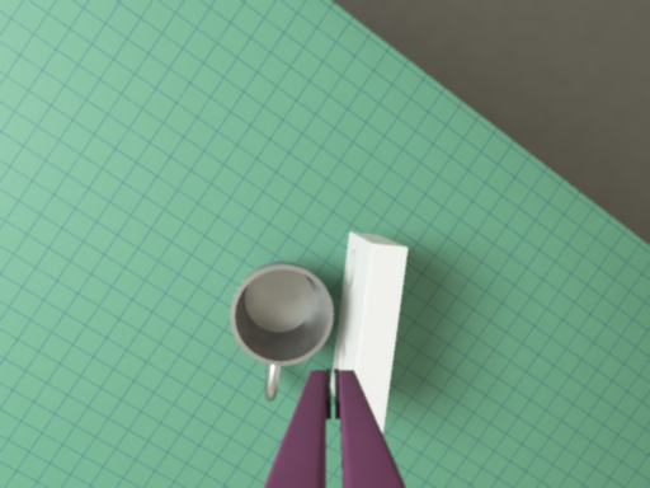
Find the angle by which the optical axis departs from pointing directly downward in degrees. ~9°.
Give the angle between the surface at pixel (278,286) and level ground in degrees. ~0°.
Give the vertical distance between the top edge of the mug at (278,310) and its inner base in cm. ~6.3 centimetres.
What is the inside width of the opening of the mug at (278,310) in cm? ~7.3 centimetres.
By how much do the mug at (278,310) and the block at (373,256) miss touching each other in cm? ~1.7 centimetres.
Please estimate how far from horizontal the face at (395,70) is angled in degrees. ~0°.
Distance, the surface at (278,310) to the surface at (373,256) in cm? ~12.8 centimetres.
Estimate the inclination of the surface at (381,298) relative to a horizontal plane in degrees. ~0°.
